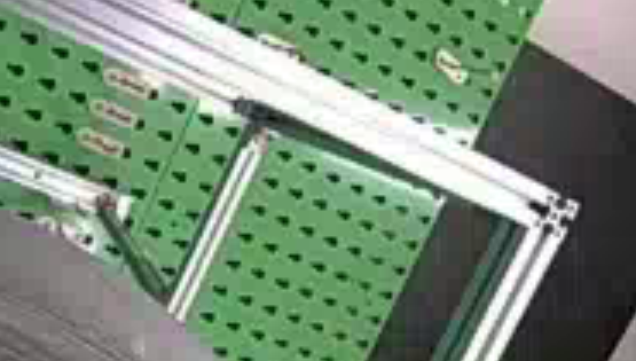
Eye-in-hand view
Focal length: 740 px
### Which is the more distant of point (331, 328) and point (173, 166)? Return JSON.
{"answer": "point (331, 328)"}

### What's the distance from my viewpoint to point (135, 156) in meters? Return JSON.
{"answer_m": 1.14}

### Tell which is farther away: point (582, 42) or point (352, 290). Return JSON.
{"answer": "point (582, 42)"}

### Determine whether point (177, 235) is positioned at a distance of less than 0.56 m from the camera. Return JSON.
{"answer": false}

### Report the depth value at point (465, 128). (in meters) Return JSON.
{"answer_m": 1.39}

